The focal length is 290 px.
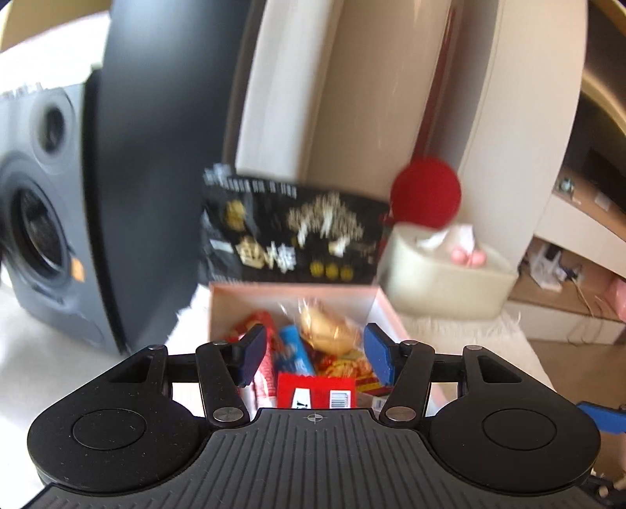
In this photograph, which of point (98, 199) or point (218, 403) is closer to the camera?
point (218, 403)

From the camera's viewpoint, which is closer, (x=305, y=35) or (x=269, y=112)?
(x=305, y=35)

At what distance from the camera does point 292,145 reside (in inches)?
15.54

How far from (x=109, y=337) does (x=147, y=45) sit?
30.68 inches

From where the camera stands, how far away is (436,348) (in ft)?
1.192

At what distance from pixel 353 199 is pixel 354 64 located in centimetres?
48.9

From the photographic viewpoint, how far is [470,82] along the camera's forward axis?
789 mm

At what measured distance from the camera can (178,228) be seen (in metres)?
0.519

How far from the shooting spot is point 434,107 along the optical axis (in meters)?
1.024

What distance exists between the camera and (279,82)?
1.149 ft

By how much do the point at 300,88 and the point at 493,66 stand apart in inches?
31.42

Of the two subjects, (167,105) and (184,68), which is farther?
(167,105)

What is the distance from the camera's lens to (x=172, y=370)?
8.5 centimetres

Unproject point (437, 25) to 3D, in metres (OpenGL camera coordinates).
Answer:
(0.341, 0.642, -0.559)

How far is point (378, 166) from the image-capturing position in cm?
76.0

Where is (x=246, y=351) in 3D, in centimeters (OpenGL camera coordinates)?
(-2.5, -3.4, -10.3)

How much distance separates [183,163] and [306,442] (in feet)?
1.629
